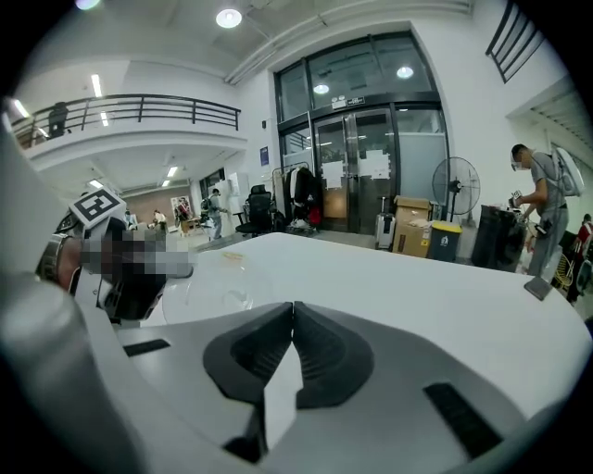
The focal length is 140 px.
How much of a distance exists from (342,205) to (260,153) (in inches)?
94.97

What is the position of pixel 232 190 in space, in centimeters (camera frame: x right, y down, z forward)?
(-186.8, -130.2, 380.9)

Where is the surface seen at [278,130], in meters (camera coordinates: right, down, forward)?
(-0.435, -2.641, 3.042)

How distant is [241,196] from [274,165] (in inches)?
50.70

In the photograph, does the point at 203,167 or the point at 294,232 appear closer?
the point at 294,232

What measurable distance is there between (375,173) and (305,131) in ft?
6.04

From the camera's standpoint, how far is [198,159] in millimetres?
3683

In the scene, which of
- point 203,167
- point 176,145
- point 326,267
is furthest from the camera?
point 203,167

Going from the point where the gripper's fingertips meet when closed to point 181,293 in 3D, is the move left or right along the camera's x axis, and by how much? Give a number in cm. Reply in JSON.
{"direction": "left", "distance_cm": 28.1}

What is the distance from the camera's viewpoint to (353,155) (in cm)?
240.3

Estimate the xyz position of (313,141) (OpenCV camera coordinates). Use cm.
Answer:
(39.1, -203.7, 270.9)

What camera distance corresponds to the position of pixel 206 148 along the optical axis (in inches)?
113.69

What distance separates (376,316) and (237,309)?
25.8 cm

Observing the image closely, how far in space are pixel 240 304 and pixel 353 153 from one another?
9.855ft

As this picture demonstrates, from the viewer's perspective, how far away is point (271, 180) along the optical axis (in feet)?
10.77

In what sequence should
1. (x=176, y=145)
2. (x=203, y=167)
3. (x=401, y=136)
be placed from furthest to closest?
(x=203, y=167) > (x=176, y=145) > (x=401, y=136)

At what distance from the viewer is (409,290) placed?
0.801 ft

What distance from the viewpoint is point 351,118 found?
2.15 metres

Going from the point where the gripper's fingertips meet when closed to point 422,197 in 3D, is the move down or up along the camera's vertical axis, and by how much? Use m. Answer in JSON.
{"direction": "up", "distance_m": 0.704}

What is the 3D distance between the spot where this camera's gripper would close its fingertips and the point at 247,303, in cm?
19.9

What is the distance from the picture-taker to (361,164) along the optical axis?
236.5cm

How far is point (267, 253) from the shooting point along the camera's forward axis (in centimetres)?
48.6

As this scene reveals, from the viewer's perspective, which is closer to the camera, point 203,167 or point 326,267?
point 326,267

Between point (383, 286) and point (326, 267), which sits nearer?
point (383, 286)

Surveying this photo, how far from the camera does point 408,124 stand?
1668mm

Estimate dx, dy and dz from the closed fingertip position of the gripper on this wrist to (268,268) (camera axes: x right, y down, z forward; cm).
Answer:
(-7.1, 4.5, 28.0)

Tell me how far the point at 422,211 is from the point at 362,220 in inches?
45.72
